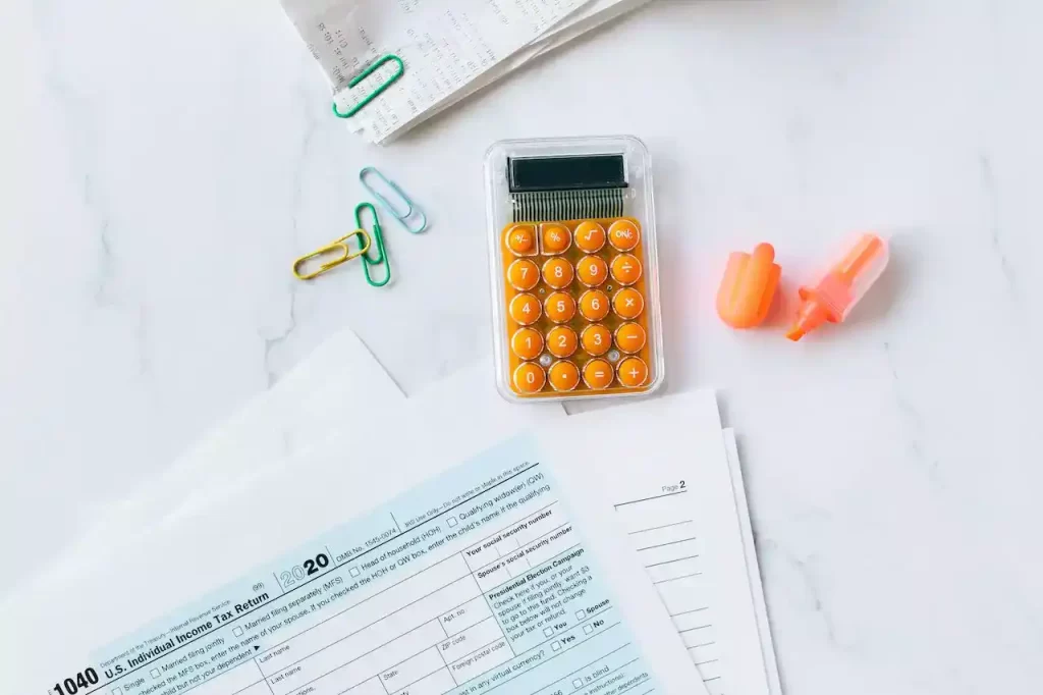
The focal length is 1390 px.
- Judging true size rather than image size, which is larger, the clear plastic calculator case seen at [572, 267] or the gold paper clip seen at [334, 252]?
- the clear plastic calculator case
- From the image, estimate how long the orange highlighter seen at [840, 285] really is. In mm, please.
- 47 mm
- How much is the width of the orange highlighter seen at [840, 285]? In mm, please.
- 15 mm
- I need the width of the highlighter cap seen at [748, 287]. In mm, please.
- 18 mm
- I'm about to grab the clear plastic calculator case seen at [572, 267]. How wide is it? In mm, please.
- 57 mm
- For a two-finger grasp, how wide is the green paper clip seen at [376, 244]? In mm, please.
- 8 mm
- length the green paper clip seen at [376, 244] please
In mm, please.
- 29 mm
